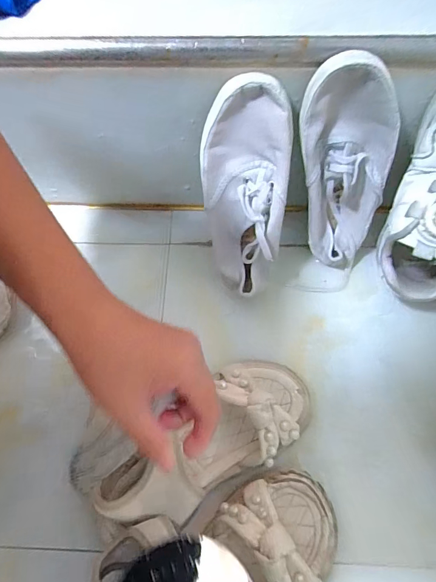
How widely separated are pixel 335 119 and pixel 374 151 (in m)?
0.05

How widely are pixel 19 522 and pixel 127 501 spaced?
0.385 feet

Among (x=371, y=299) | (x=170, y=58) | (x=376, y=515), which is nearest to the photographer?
(x=170, y=58)

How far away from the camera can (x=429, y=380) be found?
1.187 feet

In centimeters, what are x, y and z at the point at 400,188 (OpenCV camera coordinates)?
(15.9, -9.0, 32.9)

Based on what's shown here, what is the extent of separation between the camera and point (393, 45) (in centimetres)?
28.3

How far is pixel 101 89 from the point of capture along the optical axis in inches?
12.38

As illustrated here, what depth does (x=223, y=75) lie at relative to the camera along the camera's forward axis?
0.977ft

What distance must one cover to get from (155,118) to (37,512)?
1.201 ft

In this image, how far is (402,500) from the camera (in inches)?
12.90

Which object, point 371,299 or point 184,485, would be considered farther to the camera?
point 371,299

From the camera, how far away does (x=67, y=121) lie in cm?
34.7

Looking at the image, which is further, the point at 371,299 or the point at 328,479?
the point at 371,299

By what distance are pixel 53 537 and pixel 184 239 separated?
0.31 meters

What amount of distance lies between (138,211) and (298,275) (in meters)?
0.21

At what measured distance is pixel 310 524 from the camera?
0.30 metres

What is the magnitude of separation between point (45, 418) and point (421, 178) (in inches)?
15.86

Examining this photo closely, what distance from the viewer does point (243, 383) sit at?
13.00 inches

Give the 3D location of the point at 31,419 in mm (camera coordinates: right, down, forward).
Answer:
(-181, 125, 367)

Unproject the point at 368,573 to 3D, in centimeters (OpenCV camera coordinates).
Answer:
(12.2, 22.7, 30.4)

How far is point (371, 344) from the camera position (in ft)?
1.25

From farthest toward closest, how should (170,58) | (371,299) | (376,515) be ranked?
(371,299)
(376,515)
(170,58)

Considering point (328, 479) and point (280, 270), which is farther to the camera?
point (280, 270)
